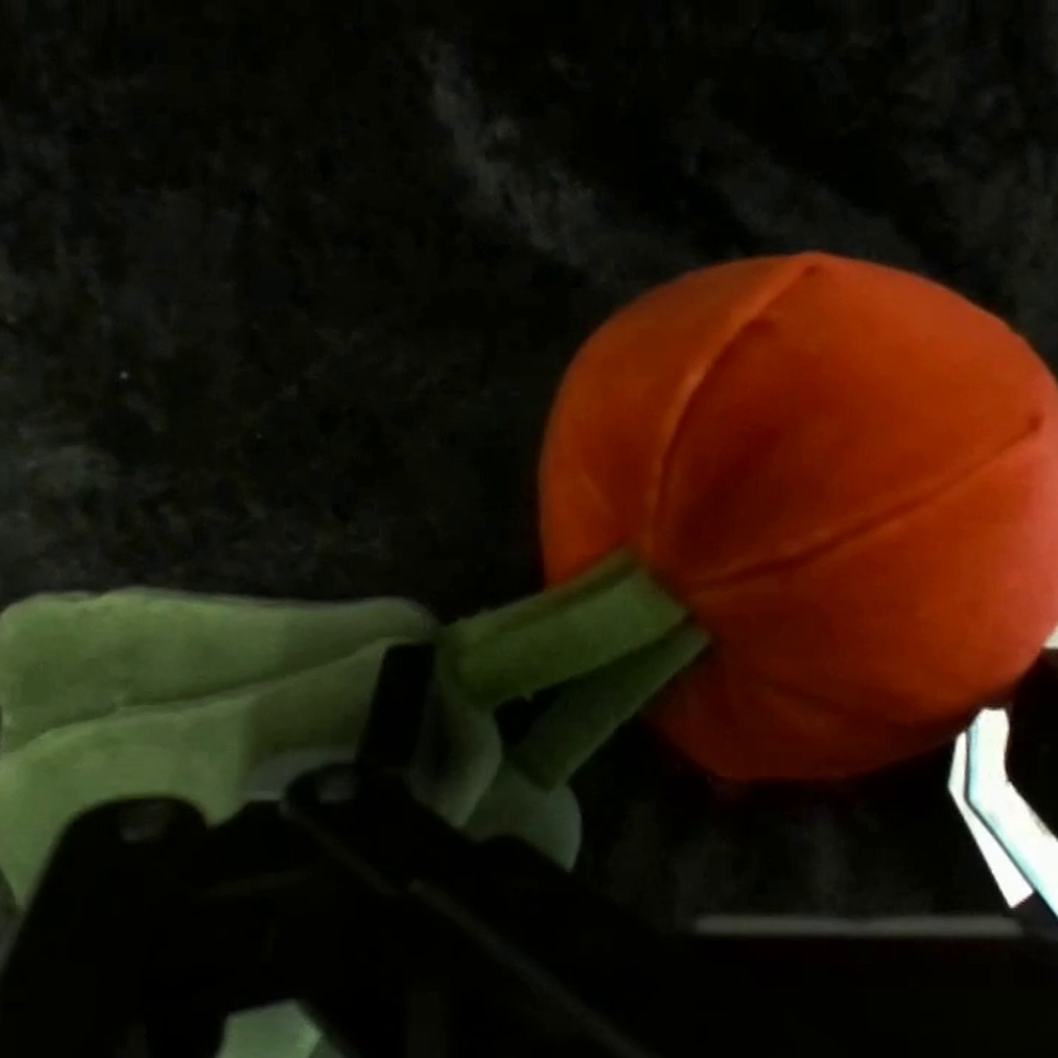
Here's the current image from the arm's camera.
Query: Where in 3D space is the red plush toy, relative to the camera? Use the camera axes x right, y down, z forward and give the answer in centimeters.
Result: (3.5, -1.2, 13.4)
